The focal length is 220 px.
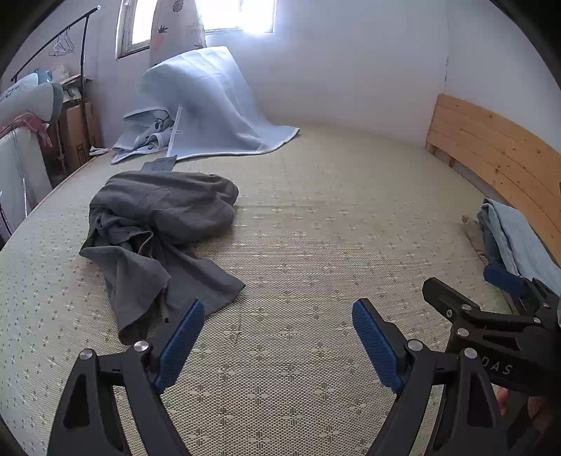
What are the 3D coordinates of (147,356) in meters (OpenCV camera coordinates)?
(-0.049, 0.043, 0.063)

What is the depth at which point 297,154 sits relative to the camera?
0.646 m

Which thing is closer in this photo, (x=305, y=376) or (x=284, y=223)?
(x=305, y=376)

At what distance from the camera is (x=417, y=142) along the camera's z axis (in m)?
1.139

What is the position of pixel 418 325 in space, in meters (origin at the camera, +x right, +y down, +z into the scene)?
(0.189, 0.112, 0.229)

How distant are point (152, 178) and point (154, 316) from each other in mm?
211

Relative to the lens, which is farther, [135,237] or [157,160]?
[157,160]

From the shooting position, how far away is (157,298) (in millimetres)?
221

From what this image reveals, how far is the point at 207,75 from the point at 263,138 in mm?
354

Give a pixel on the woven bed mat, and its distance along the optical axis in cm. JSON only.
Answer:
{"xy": [315, 245], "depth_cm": 33.4}

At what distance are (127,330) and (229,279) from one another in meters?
0.138

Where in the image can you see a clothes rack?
[82, 70]

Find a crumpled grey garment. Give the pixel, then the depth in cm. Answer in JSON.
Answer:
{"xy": [154, 231], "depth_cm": 27.5}

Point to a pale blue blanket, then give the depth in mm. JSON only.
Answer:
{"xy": [210, 105], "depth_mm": 637}

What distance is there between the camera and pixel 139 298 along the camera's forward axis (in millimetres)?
190

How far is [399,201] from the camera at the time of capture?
18.78 inches

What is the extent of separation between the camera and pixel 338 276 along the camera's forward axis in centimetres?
29.0

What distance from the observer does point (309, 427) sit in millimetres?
146

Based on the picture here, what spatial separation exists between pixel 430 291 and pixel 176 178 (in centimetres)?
35.2

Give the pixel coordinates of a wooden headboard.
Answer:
(497,168)

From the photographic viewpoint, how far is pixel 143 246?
245mm

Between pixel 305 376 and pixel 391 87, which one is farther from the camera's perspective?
pixel 391 87
